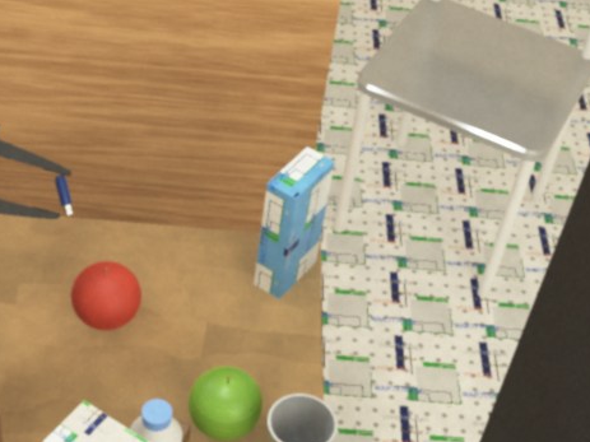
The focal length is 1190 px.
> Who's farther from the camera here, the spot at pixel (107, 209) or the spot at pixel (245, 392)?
Looks like the spot at pixel (107, 209).
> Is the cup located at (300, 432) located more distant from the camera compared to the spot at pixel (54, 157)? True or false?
false
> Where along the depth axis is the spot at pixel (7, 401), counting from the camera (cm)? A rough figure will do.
I'd say 133 cm.
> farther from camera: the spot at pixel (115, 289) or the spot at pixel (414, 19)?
The spot at pixel (414, 19) lies farther out.
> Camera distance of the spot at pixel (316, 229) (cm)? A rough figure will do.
I'd estimate 148 cm.
